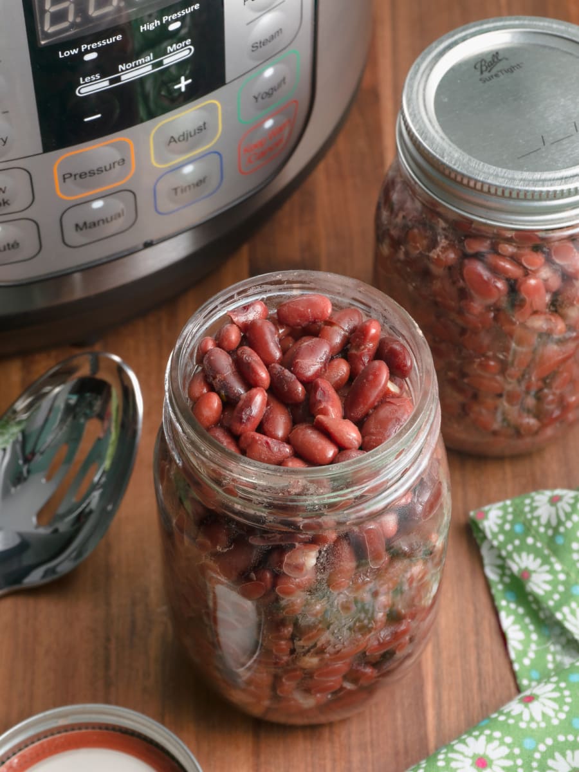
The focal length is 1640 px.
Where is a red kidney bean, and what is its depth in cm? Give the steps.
Location: (367, 390)
Edge pixels: (349, 418), (385, 362)
Size in pixels = √((385 − 349)² + (418 − 362)²) = 67 px
Real size ≈ 2.0 cm
Depth = focal length × real size ÷ size in pixels = 1640 × 2.0 ÷ 67 = 49.0 cm
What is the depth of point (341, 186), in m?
0.697
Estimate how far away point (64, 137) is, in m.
0.528
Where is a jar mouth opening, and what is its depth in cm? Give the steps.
Location: (329, 473)
Edge pixels: (172, 352), (436, 410)
Size in pixels = √((436 − 172)² + (410 − 352)²) = 270 px
Real size ≈ 8.2 cm
Depth = focal length × real size ÷ size in pixels = 1640 × 8.2 ÷ 270 = 49.8 cm
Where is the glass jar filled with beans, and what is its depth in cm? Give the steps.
Location: (302, 493)
Edge pixels: (300, 271), (302, 722)
Size in pixels = √((302 − 300)² + (722 − 271)²) = 451 px
Real size ≈ 13.7 cm
Depth = focal length × real size ÷ size in pixels = 1640 × 13.7 ÷ 451 = 49.8 cm
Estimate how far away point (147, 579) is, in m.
0.589
